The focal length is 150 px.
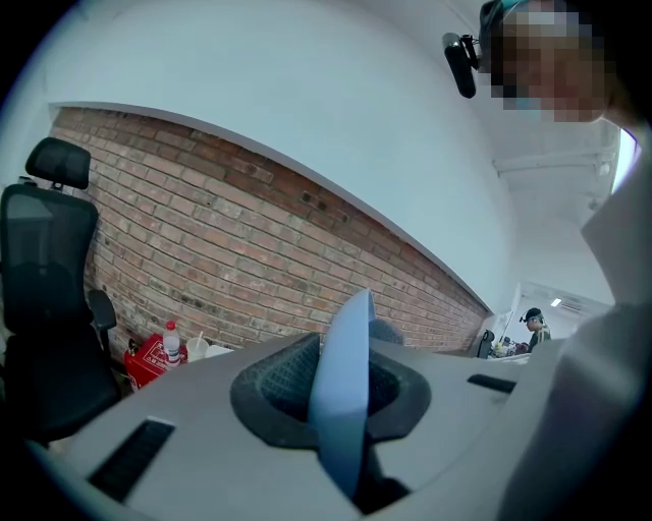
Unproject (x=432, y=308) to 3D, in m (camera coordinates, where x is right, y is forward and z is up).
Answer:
(0.867, 1.078, -0.401)

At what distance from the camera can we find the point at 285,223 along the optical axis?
613 millimetres

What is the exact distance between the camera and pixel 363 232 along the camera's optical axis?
29.20 inches

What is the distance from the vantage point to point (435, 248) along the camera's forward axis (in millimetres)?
738

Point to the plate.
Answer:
[341,392]

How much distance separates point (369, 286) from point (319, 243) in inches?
14.41

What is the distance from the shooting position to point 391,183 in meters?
0.57

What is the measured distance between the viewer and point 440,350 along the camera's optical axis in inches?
52.53

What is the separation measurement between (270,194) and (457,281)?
1449 mm

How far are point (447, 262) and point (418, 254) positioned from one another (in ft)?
0.63

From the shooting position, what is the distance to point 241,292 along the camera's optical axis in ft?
1.96

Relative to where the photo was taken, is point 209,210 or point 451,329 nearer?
point 209,210

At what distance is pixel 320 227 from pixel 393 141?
49.5cm

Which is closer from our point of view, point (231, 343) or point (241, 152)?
point (241, 152)

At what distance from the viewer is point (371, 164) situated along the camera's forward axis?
1.719 feet

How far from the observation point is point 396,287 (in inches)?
34.78

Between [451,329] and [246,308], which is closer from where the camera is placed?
[246,308]

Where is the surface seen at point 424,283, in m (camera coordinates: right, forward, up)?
(0.695, 0.975, -0.167)
